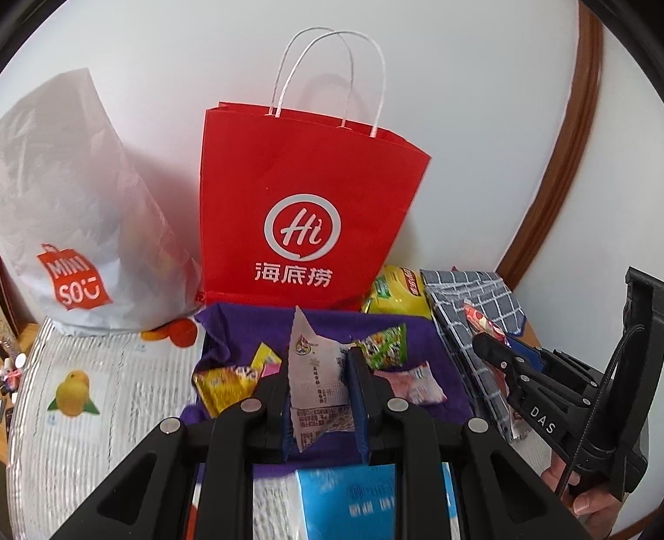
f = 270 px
I need to know: is point x=381, y=252 nearer the camera than the red Hi paper bag near x=305, y=211 is? Return a boolean.
False
Give me the depth of the pale pink snack packet near x=316, y=372. Measure in cm. Digits only.
10.4
Next, the distance between the red Hi paper bag near x=305, y=211 and the blue tissue pack near x=349, y=502. Measure in cm. Digits only.
28.2
Does the camera see the blue tissue pack near x=349, y=502 at a greater distance than point x=301, y=283? Return a boolean.
False
How far is point x=466, y=162 from where the picture was taken? Measure in cm. Digits only.
42.2
Between point x=465, y=234 and the pale pink snack packet near x=316, y=372, how far is it? Measure in cm. Digits only.
53.6
